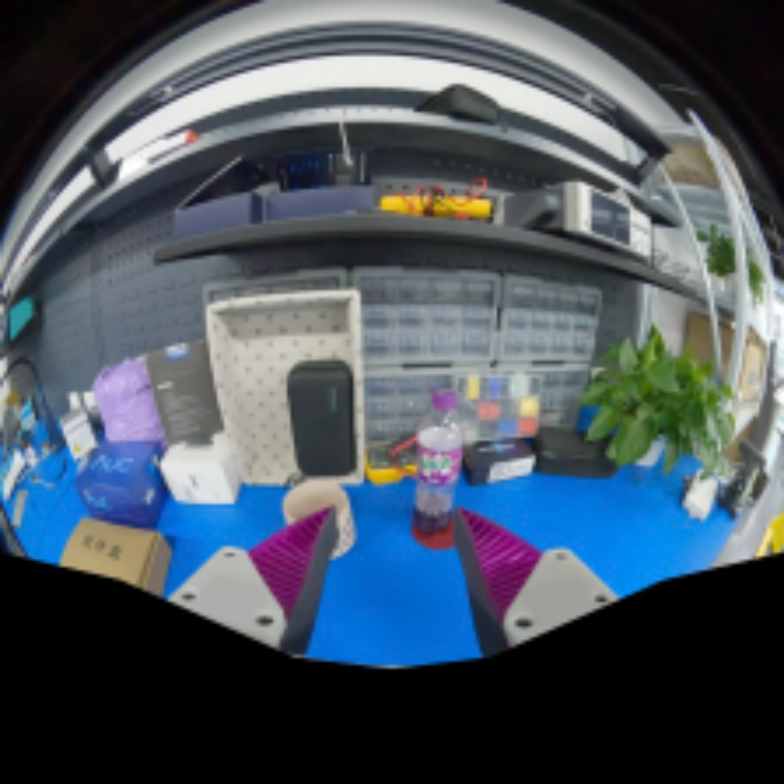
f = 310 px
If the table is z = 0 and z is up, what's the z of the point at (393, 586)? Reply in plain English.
It's 0.0 inches up.
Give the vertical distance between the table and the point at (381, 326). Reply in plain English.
Its height is 10.9 inches.
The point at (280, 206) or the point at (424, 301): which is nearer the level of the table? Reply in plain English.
It's the point at (424, 301).
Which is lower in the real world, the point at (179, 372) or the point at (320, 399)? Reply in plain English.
It's the point at (320, 399).
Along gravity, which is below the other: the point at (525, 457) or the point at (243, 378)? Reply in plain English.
The point at (525, 457) is lower.
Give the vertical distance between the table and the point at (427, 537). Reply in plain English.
Its height is 0.0 inches.
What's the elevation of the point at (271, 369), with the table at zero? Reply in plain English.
Its height is 8.3 inches.
